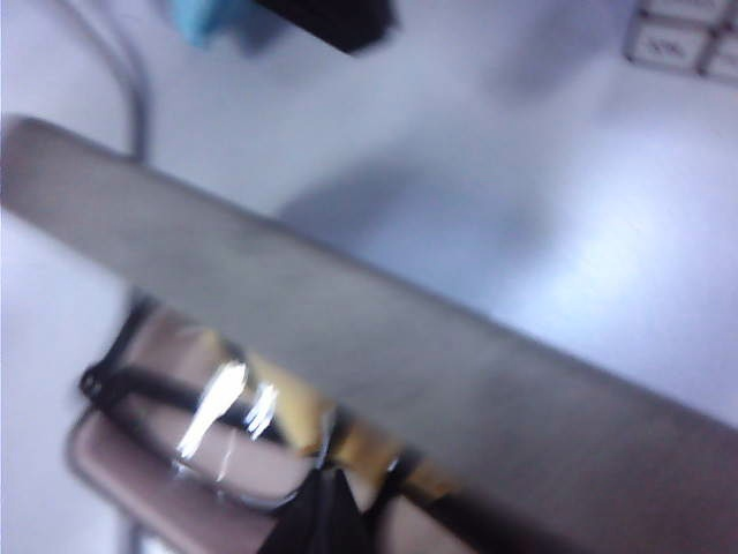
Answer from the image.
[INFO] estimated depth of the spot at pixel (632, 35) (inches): 5.6
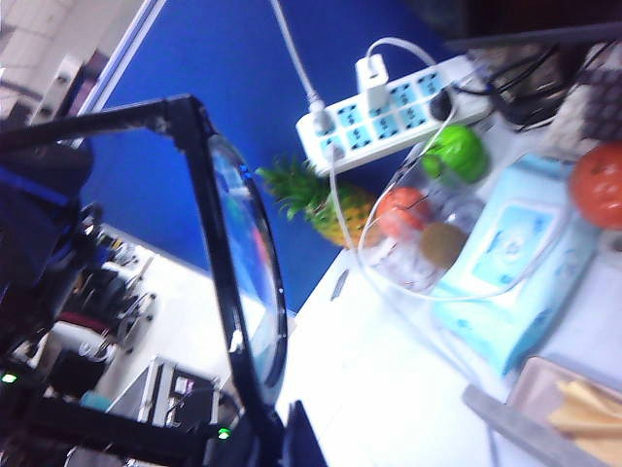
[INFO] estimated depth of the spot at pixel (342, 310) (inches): 28.1
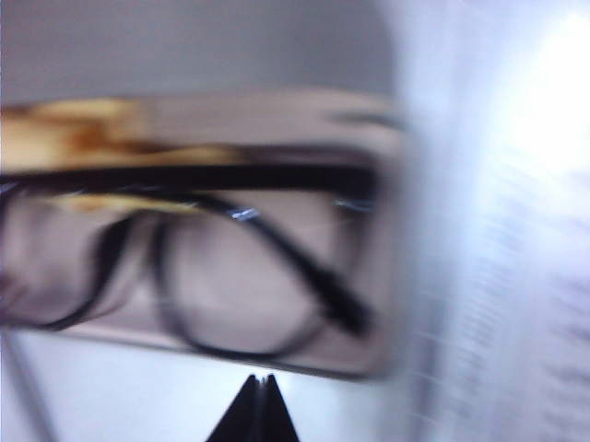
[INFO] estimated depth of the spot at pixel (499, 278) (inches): 4.0
